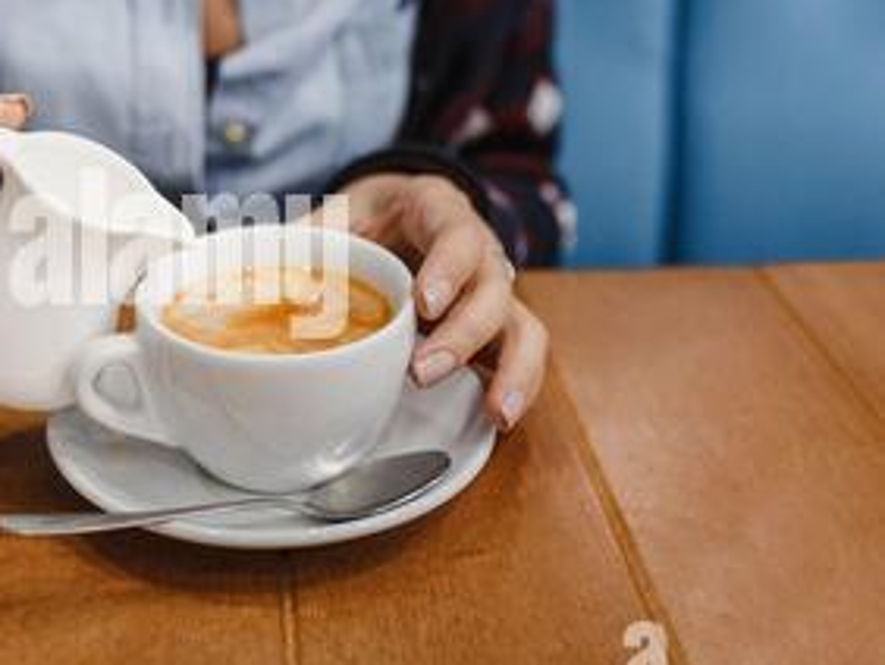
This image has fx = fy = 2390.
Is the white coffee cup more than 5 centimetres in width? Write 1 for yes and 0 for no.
1

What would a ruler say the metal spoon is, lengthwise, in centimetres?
~14.3 centimetres

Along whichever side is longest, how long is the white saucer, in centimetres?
~14.2 centimetres

